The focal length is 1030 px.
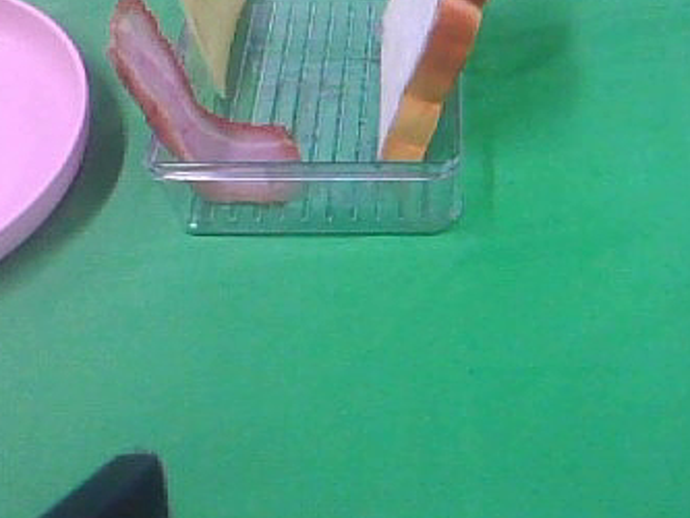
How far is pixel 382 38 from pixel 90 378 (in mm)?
226

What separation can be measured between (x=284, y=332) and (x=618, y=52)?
0.238m

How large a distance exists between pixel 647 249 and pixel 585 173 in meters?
0.053

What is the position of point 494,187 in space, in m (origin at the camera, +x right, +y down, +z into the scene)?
(0.069, -0.033, 0.478)

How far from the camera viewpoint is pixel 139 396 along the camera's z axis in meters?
0.422

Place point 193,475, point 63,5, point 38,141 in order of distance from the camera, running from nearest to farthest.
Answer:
point 193,475 → point 38,141 → point 63,5

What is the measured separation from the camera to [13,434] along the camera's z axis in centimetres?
41.7

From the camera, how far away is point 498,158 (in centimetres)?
48.9

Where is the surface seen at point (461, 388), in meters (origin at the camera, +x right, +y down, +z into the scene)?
(0.046, 0.052, 0.411)

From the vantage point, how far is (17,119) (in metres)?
0.520

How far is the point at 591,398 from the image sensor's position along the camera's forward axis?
1.320 feet

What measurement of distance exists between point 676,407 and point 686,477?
30 mm

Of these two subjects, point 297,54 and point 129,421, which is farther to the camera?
point 297,54

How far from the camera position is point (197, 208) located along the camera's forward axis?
1.558 feet

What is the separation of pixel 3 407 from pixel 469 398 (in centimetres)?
18.3

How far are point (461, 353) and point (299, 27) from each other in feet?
0.745

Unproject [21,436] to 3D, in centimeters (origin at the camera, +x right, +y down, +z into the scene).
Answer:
(-12.3, 6.8, 41.6)

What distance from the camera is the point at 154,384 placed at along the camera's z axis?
0.425 metres

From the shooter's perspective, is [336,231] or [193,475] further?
[336,231]

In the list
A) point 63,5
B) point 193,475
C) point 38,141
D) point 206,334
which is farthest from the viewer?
point 63,5

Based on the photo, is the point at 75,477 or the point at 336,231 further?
the point at 336,231

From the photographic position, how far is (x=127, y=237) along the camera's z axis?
477mm

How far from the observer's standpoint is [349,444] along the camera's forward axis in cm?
40.0
